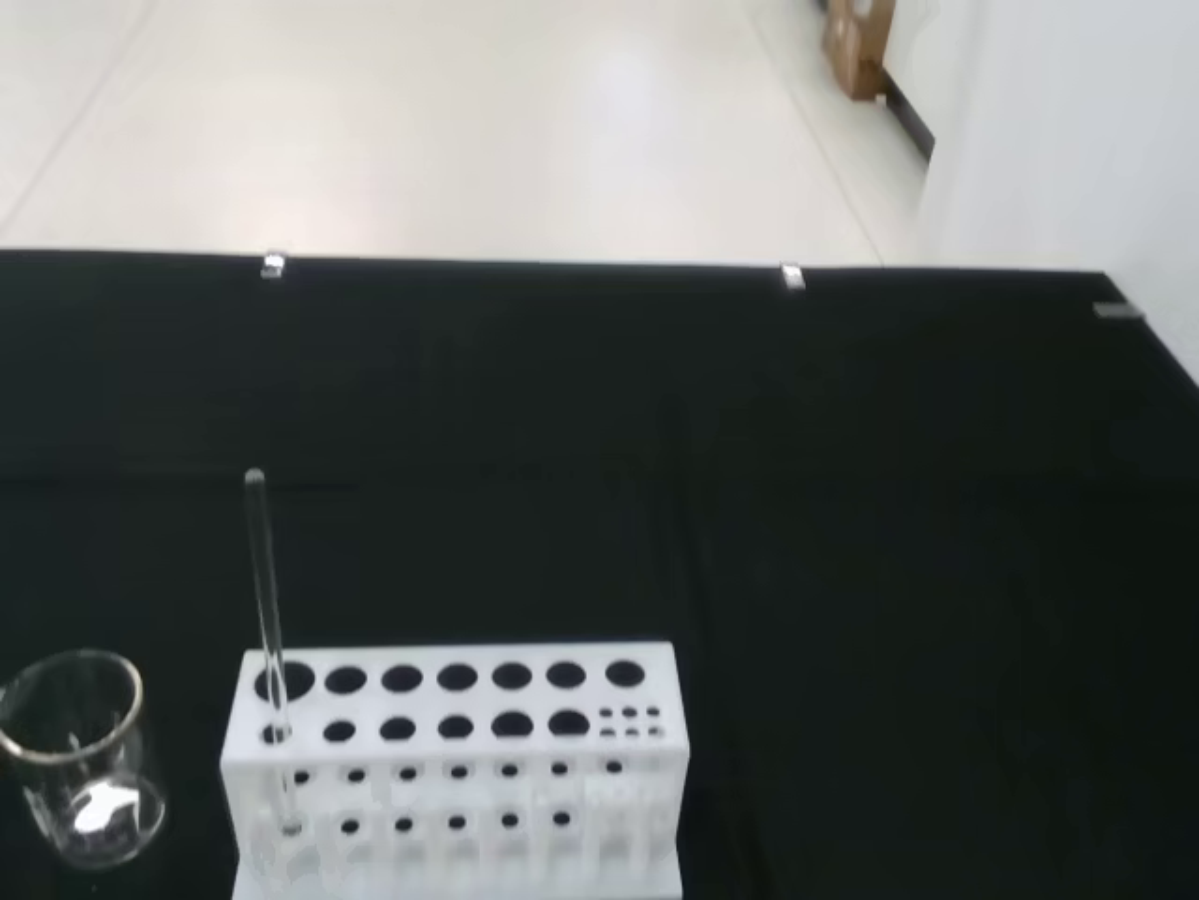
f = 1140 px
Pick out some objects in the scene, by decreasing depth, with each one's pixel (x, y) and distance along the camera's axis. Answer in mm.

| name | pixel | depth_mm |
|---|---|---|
| white test tube rack | [489, 771] | 615 |
| glass beaker | [74, 722] | 591 |
| glass stirring rod | [257, 510] | 490 |

